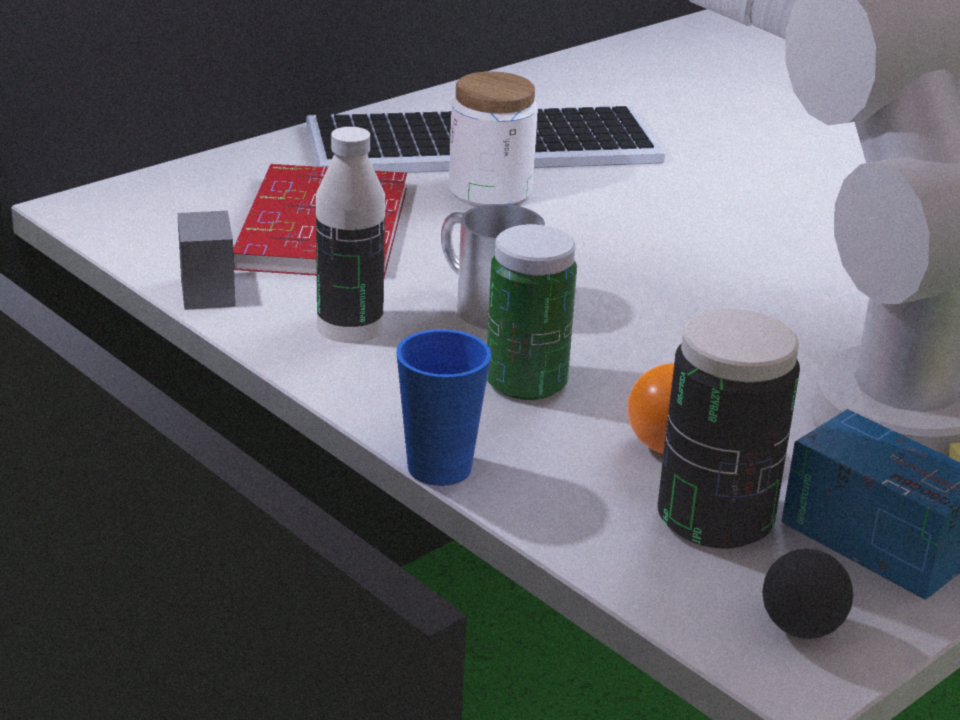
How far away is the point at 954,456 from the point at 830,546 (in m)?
0.139

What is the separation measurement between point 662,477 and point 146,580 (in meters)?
0.435

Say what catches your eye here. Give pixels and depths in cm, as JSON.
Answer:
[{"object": "block", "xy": [206, 260], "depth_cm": 137.0}, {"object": "jar", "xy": [728, 427], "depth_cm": 107.3}]

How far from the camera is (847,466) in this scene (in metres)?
1.098

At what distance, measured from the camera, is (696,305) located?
143.5 cm

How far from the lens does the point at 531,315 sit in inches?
48.89

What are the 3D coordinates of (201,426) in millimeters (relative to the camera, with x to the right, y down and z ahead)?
(-129, 31, 759)

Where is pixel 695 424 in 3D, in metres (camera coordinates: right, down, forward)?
(0.142, 0.043, 1.084)

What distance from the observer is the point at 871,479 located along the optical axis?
1.086 meters

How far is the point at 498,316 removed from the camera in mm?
1256

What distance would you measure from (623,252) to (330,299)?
0.317m

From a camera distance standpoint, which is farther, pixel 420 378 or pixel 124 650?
pixel 420 378

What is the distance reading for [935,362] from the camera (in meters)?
1.208

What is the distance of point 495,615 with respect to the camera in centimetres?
210.4

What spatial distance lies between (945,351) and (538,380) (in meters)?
0.304

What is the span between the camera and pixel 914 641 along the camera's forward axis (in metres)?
1.051

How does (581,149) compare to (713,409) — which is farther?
(581,149)

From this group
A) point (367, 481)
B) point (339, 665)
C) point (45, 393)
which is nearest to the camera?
point (339, 665)
